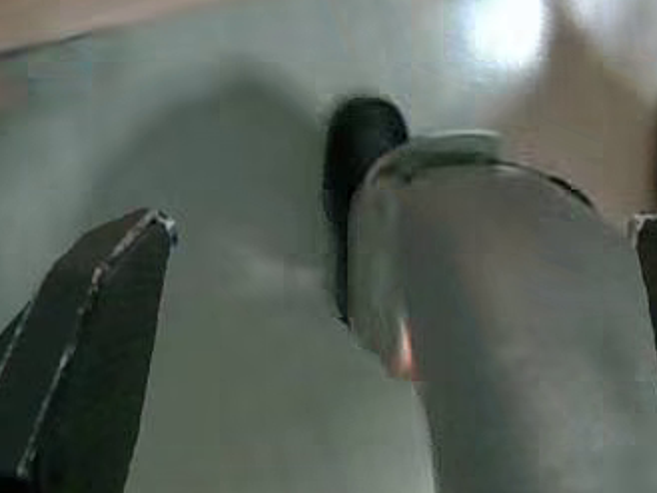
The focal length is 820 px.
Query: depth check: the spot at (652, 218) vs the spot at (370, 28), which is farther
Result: The spot at (370, 28)
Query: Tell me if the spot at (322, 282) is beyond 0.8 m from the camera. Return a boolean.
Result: False
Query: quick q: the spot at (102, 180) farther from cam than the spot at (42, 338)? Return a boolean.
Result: True
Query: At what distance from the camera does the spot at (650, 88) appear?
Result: ~0.633 m
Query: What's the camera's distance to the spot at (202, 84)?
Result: ~0.627 m
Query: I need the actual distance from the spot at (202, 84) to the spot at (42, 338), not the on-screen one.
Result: ~0.570 m
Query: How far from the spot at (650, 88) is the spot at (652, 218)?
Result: ~0.581 m
